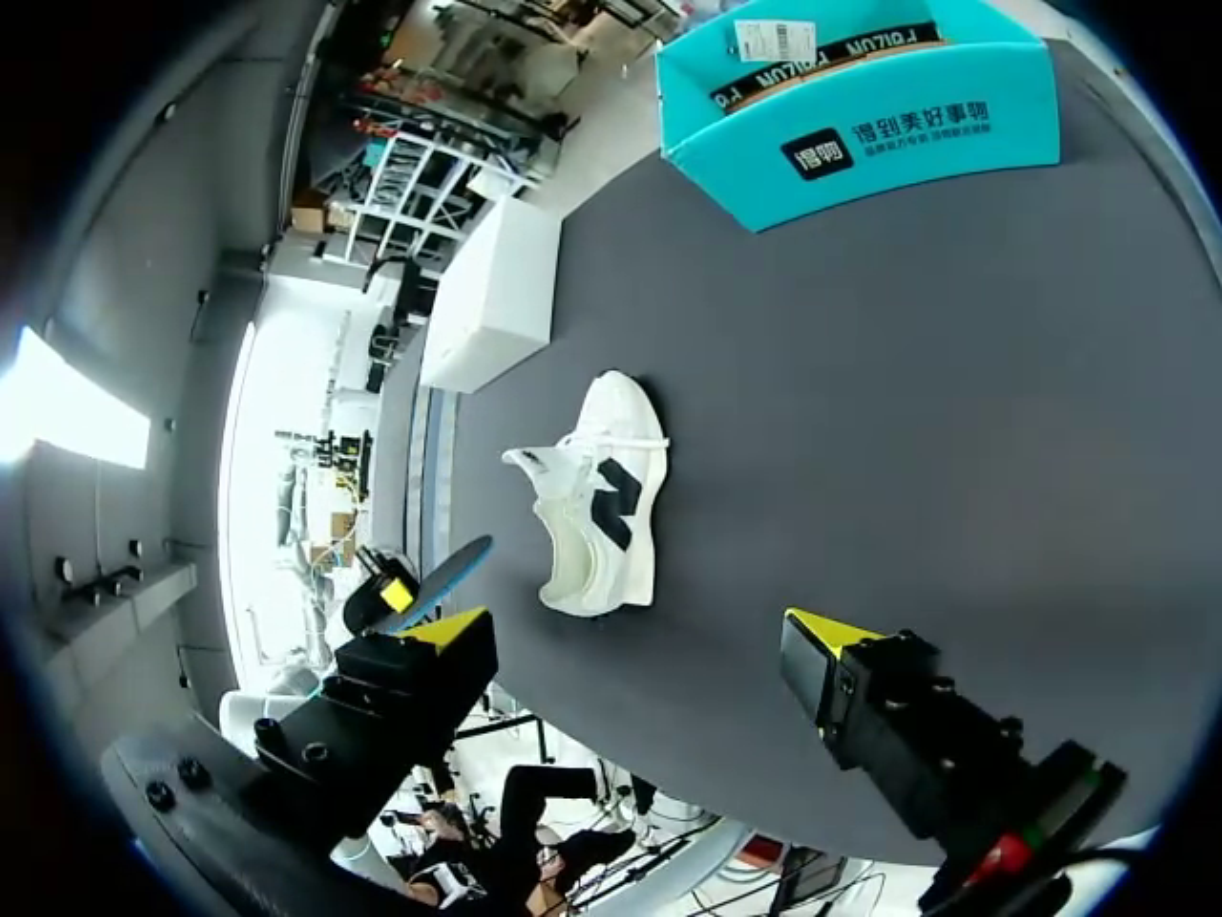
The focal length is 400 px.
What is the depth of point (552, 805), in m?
1.834
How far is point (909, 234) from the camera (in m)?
0.267
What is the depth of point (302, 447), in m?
1.268
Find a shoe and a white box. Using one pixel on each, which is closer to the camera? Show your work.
Shoe: at (600, 478), depth ~ 42.9 cm
White box: at (489, 319), depth ~ 59.1 cm
Compare the depths: 42.9 < 59.1
Answer: shoe
